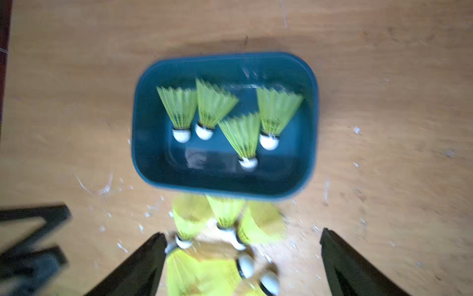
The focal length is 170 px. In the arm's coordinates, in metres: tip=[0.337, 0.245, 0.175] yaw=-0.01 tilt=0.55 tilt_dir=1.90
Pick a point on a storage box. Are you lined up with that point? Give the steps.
Storage box: at (143, 158)
Where the gripper would land: (256, 198)
Offset right in the picture ≈ -0.163 m
Offset up in the picture ≈ 0.042 m
Picture right, in the arm's axes = (cos(yaw), sin(yaw)) = (cos(-0.01), sin(-0.01)) = (1.000, -0.010)
Picture up, in the arm's axes = (-sin(yaw), cos(yaw)) = (0.010, 1.000)
Move = offset right × picture right + offset up × picture up = -0.163 × (1.000, -0.010) + 0.042 × (0.010, 1.000) = (-0.163, 0.044) m
New position = tip + move = (0.337, 0.245) + (-0.163, 0.044) = (0.174, 0.289) m
Distance to move = √((-0.163)² + 0.044²) = 0.169 m
Lined up (within 0.02 m)? 0.169 ≥ 0.02, so no
